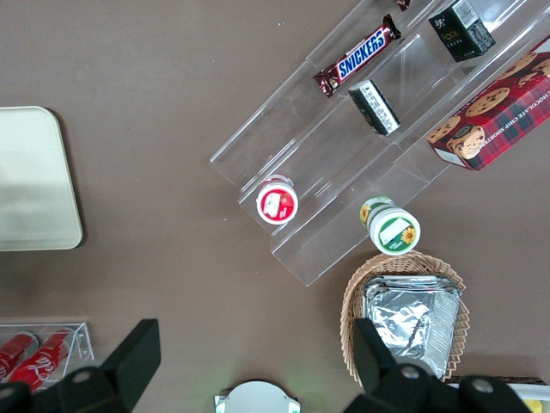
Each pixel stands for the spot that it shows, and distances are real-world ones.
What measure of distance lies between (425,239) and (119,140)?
0.554 meters

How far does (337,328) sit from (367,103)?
44.2 cm

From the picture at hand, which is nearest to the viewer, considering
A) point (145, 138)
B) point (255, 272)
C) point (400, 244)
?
point (400, 244)

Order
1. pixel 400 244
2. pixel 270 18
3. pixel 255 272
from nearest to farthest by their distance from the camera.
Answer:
pixel 400 244 < pixel 270 18 < pixel 255 272

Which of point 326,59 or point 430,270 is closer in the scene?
point 326,59

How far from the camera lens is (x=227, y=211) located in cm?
60.0

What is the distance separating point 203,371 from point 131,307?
0.640 ft

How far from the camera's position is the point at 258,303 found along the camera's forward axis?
650 mm

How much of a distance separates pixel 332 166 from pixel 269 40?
0.222 m

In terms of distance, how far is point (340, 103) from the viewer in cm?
53.5

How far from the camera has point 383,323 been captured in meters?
0.607

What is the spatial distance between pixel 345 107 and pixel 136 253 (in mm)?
449

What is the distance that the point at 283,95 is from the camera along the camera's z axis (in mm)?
544

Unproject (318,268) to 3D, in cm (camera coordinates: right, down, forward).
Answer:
(5.8, 9.9, 52.1)

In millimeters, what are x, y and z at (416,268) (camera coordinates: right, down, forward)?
(240, 115, 603)

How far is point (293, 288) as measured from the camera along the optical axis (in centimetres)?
64.1

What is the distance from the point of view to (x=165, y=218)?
605mm

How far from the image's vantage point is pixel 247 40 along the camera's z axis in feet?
1.721

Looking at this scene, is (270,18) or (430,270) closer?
(270,18)

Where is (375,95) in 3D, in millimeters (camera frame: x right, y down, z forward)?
(112, -128, 404)

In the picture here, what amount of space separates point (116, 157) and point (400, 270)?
52.8 centimetres

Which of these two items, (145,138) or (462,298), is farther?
(462,298)

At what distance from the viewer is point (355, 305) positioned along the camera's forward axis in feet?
2.044
